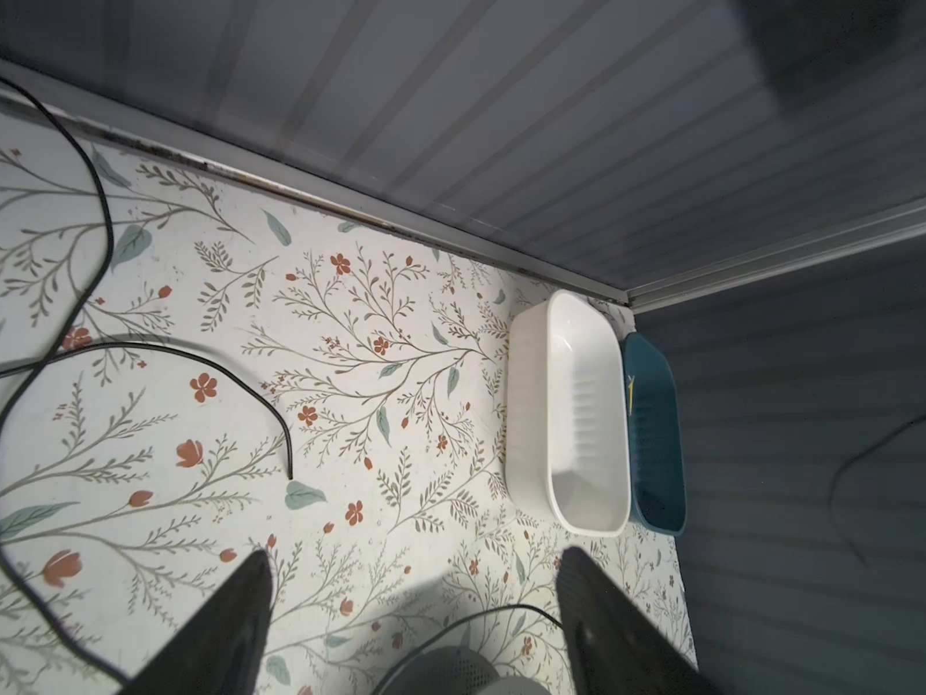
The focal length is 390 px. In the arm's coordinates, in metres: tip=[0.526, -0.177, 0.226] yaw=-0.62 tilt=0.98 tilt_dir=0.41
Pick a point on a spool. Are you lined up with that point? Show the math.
Spool: pixel (451, 670)
Where the gripper would land, going straight down: (214, 524)
Gap right in the picture ≈ 0.204 m
Gap up in the picture ≈ -0.119 m
Picture right, in the arm's axes = (cos(yaw), sin(yaw)) = (cos(-0.62), sin(-0.62)) = (0.814, -0.581)
Picture up, in the arm's axes = (-sin(yaw), cos(yaw)) = (0.581, 0.814)
Move = gap right × picture right + gap up × picture up = 0.204 × (0.814, -0.581) + (-0.119) × (0.581, 0.814) = (0.097, -0.215) m
Target = tip + move = (0.526, -0.177) + (0.097, -0.215) = (0.623, -0.392) m
Distance to move = √(0.097² + (-0.215)²) = 0.236 m
Lined up (within 0.02 m)? 0.236 ≥ 0.02, so no
